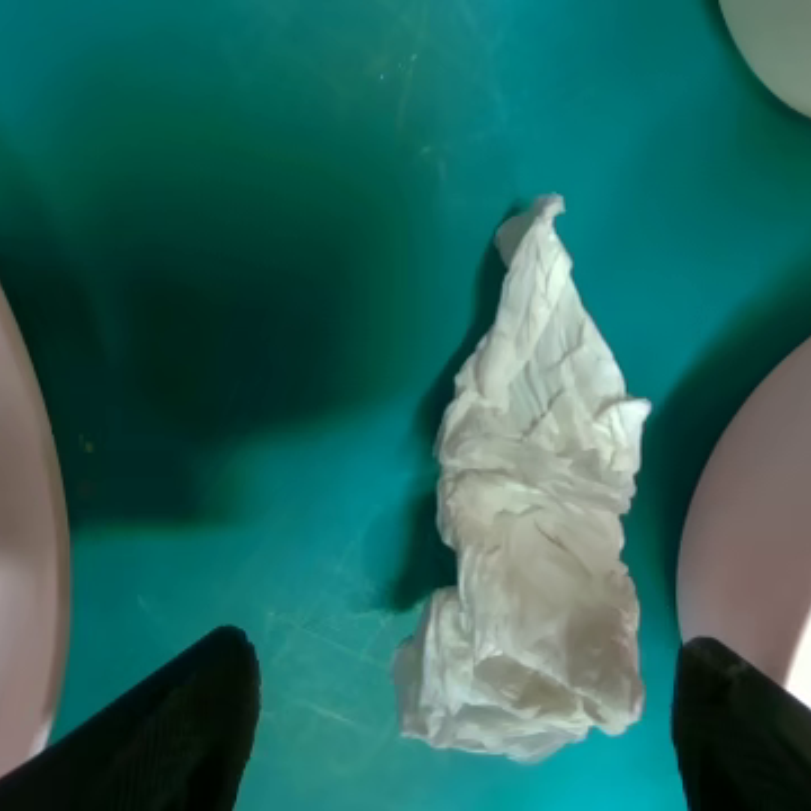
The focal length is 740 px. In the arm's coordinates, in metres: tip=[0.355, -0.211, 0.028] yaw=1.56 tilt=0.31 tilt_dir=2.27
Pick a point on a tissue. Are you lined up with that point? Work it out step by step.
Tissue: at (519, 672)
Going straight down, the gripper lands at: (438, 606)
Offset right in the picture: about 0.011 m
Offset up in the picture: about -0.008 m
Picture right, in the arm's axes = (cos(yaw), sin(yaw)) = (cos(1.56), sin(1.56)) = (0.011, 1.000)
Picture up, in the arm's axes = (-sin(yaw), cos(yaw)) = (-1.000, 0.011)
Move = offset right * picture right + offset up * picture up = 0.011 * (0.011, 1.000) + (-0.008) * (-1.000, 0.011) = (0.008, 0.011) m
New position = tip + move = (0.355, -0.211) + (0.008, 0.011) = (0.363, -0.200) m
Length of the move = sqrt(0.008^2 + 0.011^2) = 0.014 m
Lined up (within 0.02 m)? 0.014 < 0.02, so yes
